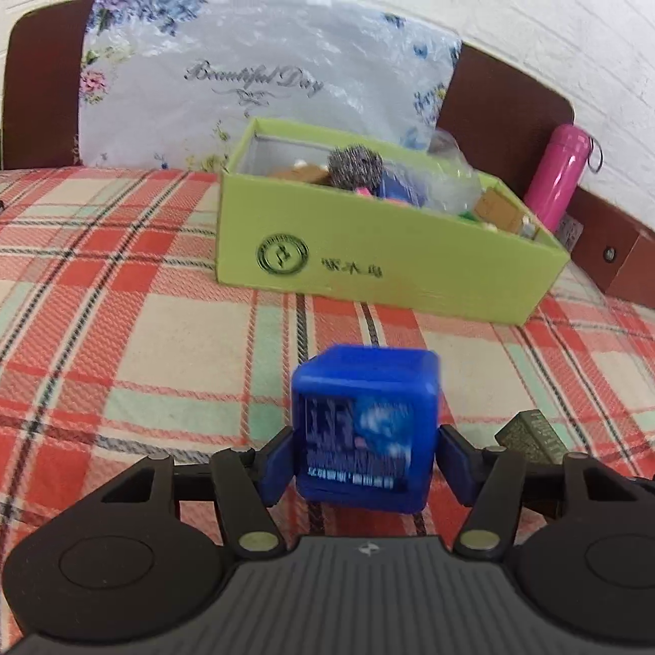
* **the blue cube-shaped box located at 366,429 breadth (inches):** 2.0
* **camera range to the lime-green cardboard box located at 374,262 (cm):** 26.4
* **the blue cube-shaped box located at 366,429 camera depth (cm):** 12.4
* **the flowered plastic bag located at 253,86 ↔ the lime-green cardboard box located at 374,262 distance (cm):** 30.5
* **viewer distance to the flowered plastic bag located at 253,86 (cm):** 36.1
